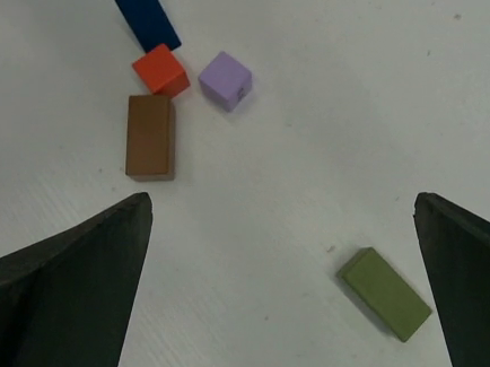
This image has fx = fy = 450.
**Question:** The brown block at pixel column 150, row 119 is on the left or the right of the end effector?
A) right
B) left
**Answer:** B)

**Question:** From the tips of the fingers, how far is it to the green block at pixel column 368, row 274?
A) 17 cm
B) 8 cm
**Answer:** A)

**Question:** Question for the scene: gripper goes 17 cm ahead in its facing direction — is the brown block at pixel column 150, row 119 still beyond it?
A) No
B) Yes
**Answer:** A)

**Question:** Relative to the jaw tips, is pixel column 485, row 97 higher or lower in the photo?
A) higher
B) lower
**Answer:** A)

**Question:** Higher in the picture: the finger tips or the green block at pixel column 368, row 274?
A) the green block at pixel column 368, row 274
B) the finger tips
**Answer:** B)

